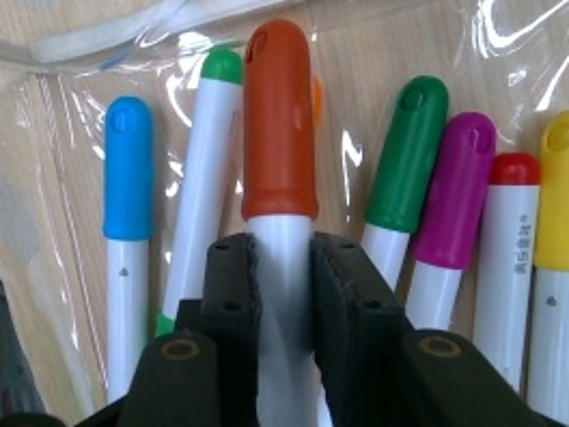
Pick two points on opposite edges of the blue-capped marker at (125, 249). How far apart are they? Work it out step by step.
Real size ≈ 1.3 cm
Edge pixels: (108, 249), (147, 249)
Size in pixels = 147 − 108 = 39 px
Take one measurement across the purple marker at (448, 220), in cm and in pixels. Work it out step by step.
Real size ≈ 1.6 cm
Edge pixels: (423, 215), (476, 226)
Size in pixels = √((476 − 423)² + (226 − 215)²) = 54 px
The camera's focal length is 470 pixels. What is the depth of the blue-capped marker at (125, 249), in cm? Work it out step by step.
Depth = focal length × real size ÷ size in pixels = 470 × 1.3 ÷ 39 = 15.7 cm
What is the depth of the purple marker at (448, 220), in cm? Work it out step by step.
Depth = focal length × real size ÷ size in pixels = 470 × 1.6 ÷ 54 = 13.9 cm
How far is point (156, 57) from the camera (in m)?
0.160
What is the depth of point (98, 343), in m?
0.184
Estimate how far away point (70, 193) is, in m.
0.175
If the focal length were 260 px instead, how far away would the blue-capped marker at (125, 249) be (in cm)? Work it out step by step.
Depth = focal length × real size ÷ size in pixels = 260 × 1.3 ÷ 39 = 8.7 cm
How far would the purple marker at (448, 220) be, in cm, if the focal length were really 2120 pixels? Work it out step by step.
Depth = focal length × real size ÷ size in pixels = 2120 × 1.6 ÷ 54 = 62.8 cm
